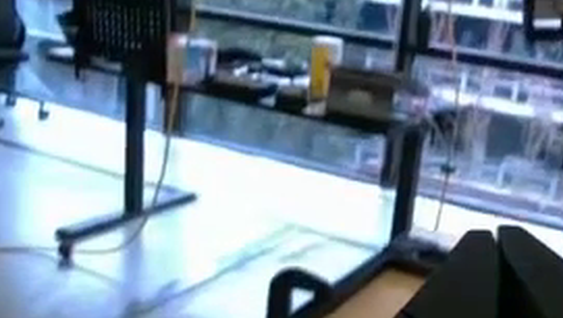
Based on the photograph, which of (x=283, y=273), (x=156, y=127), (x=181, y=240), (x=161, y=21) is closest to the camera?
(x=283, y=273)

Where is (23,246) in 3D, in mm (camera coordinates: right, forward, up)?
(-1015, 3031, -354)

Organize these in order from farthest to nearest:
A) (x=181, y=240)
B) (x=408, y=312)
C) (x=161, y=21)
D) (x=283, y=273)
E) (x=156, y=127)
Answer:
(x=156, y=127) > (x=181, y=240) > (x=161, y=21) > (x=283, y=273) > (x=408, y=312)

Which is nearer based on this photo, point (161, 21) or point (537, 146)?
point (161, 21)

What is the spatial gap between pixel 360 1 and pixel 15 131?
2297 mm

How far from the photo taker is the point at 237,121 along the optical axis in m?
4.223

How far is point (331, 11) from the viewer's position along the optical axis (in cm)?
377.6

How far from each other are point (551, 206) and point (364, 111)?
156.0 cm

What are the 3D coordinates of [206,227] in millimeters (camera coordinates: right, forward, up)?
(-333, 3360, -325)

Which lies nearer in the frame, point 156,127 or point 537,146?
point 537,146

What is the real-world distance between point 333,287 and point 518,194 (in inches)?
109.83

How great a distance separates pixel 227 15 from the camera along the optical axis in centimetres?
414.6

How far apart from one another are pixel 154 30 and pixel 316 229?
132.5cm

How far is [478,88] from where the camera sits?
3.386 metres

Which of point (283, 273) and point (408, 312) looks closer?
point (408, 312)

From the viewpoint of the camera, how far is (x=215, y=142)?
433.3 cm

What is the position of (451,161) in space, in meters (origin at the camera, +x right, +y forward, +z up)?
(0.910, 3.513, -0.013)

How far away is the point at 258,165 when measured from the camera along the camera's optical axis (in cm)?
434.5

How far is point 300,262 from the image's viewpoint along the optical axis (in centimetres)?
300.4

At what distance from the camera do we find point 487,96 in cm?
336.9

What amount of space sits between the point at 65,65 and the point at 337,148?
187.6 centimetres

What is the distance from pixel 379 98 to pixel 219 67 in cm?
75.3

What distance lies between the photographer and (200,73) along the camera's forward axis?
2.602m
